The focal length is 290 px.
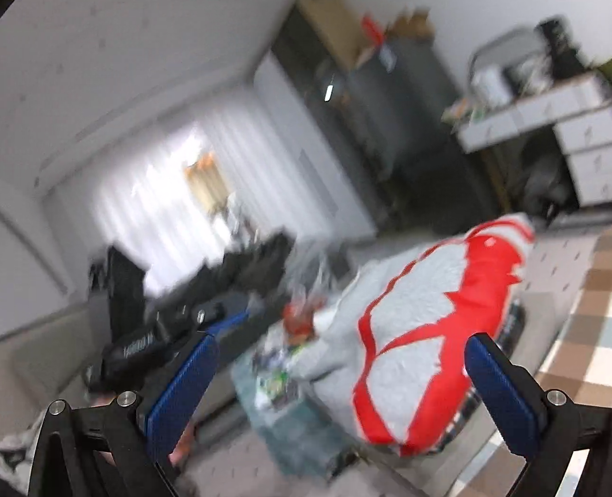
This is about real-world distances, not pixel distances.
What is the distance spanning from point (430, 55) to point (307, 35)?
1095 millimetres

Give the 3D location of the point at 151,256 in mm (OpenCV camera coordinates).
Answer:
(-1705, 87, 2907)

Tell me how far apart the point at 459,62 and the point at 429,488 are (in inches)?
87.64

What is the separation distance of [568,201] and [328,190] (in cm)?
247.8

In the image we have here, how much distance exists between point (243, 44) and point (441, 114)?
2.108 m

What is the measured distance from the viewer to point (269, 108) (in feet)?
10.679

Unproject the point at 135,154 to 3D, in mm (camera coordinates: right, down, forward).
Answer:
(-1971, -1039, 2793)

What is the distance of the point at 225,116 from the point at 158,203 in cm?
125.4

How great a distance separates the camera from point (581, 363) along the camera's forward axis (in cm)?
22.7

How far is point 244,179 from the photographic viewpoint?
3.242 m

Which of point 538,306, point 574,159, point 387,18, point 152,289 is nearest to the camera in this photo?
point 538,306

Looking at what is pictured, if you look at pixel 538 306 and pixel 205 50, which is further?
pixel 205 50

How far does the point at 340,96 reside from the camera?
7.321 ft

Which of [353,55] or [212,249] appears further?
[212,249]

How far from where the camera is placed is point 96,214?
265.9 cm

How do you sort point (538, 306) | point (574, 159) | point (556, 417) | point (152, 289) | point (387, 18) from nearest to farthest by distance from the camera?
point (556, 417) → point (538, 306) → point (574, 159) → point (387, 18) → point (152, 289)

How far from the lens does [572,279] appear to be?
0.740 m

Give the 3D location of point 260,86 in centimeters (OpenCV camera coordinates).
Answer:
(-60.2, -193.2, 312.6)

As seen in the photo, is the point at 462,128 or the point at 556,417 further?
the point at 462,128

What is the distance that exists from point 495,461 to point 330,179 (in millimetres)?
3054

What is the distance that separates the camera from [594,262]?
0.333 meters

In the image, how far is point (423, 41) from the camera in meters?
1.570

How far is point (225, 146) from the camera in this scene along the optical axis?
3.156 metres
